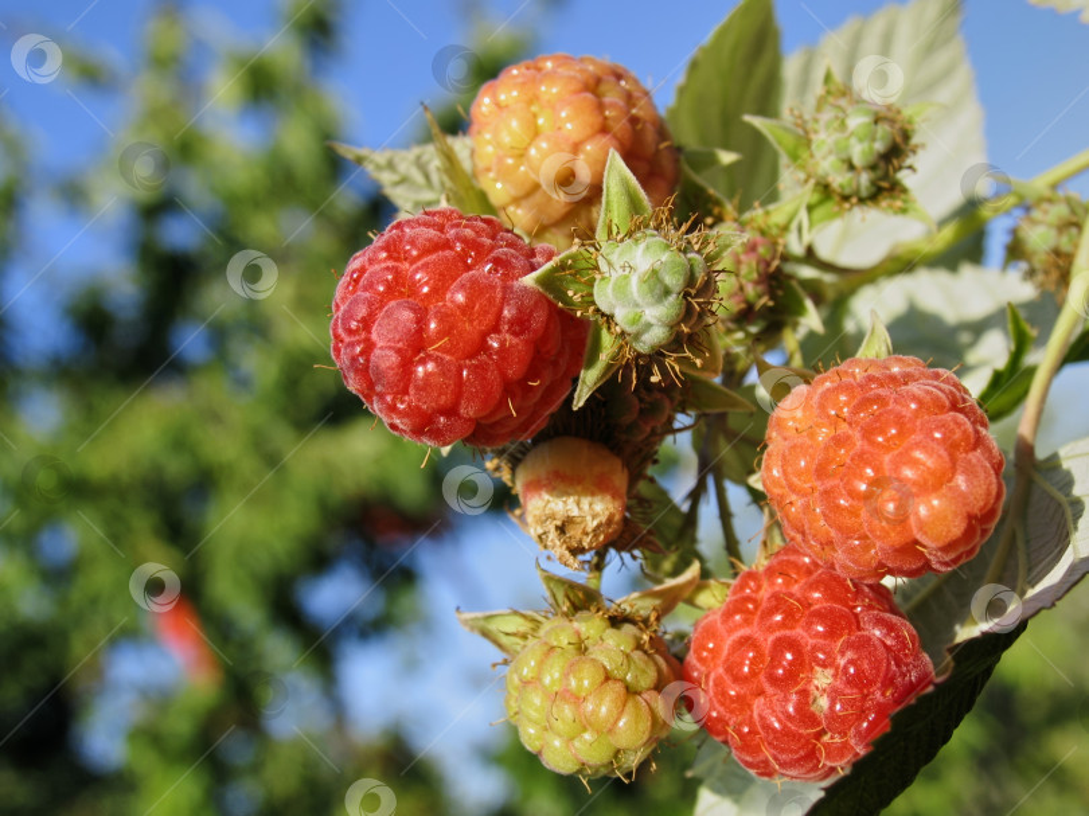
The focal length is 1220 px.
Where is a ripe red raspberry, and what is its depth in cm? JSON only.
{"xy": [455, 332], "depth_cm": 9.2}
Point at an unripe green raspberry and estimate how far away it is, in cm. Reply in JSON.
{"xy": [590, 694], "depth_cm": 10.0}
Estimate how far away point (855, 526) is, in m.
0.091
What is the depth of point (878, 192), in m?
0.125
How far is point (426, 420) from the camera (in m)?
0.091
